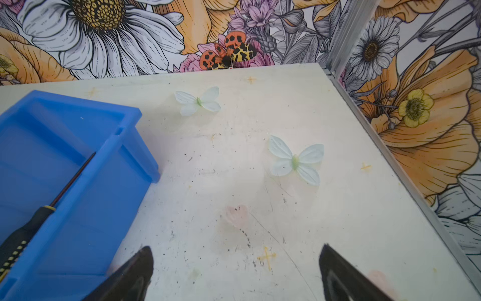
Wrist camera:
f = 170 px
Prompt: To grab the blue bin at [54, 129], do I steer left or right? Tell me briefly.
Response: Left, that's it.

Prompt: In the gripper frame, how far must I translate up or down so I'm aligned with the blue bin? Tell me briefly.
Response: Jog 1.0 cm up.

Prompt: Estimate how much forward motion is left before the fingertips draw even with the blue bin. Tell me briefly.
Response: It's 16.9 cm.

